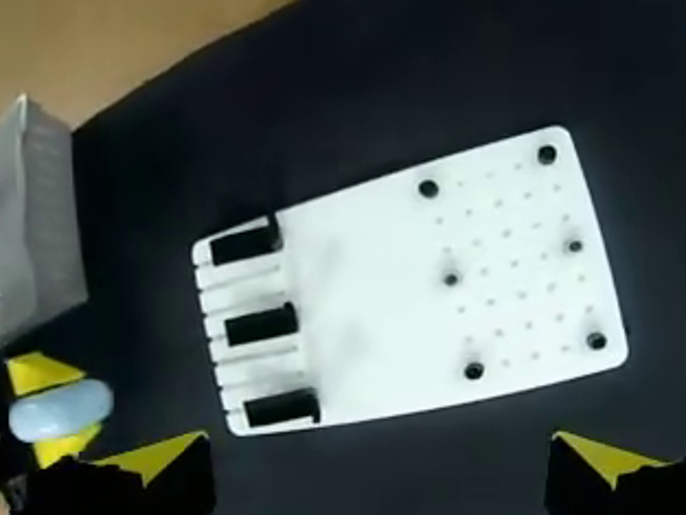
Find the board. Give the pixel, then the depth in centimetres. If it isn't there, say "null".
Answer:
452,283, 28.4 centimeters
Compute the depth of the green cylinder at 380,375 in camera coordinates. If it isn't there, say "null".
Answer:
null
